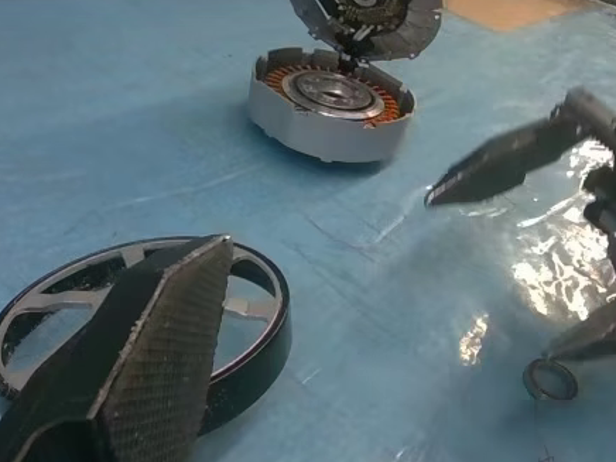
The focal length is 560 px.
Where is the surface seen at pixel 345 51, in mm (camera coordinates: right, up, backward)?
(23, 109, -331)

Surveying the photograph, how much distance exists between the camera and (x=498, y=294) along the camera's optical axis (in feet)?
0.804

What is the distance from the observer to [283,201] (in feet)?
0.881

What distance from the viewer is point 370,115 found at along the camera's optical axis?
29.3 cm

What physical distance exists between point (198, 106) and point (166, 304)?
0.895 ft

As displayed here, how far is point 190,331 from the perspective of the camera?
0.086 metres

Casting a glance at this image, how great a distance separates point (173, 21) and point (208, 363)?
38.5 centimetres

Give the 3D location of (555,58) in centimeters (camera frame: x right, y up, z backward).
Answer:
(26.5, 18.4, -55.8)

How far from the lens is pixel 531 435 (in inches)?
7.55

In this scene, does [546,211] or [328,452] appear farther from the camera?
[546,211]

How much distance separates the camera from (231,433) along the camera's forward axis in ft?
0.566

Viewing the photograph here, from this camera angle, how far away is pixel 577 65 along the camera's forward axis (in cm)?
55.2

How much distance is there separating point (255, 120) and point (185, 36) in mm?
150

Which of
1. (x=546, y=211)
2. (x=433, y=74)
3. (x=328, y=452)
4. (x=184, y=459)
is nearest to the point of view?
(x=184, y=459)

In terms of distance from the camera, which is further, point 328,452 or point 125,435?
point 328,452

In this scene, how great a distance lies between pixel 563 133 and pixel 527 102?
0.235 m

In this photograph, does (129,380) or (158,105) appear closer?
(129,380)

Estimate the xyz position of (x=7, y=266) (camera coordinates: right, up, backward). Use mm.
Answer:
(-109, -13, -213)

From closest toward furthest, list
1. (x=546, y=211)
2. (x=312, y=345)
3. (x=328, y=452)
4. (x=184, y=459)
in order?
(x=184, y=459), (x=328, y=452), (x=312, y=345), (x=546, y=211)

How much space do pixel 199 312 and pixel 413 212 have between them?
0.673 ft

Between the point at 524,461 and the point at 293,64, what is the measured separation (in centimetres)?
24.7

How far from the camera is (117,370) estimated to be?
2.56 inches

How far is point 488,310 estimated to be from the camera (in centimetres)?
23.7
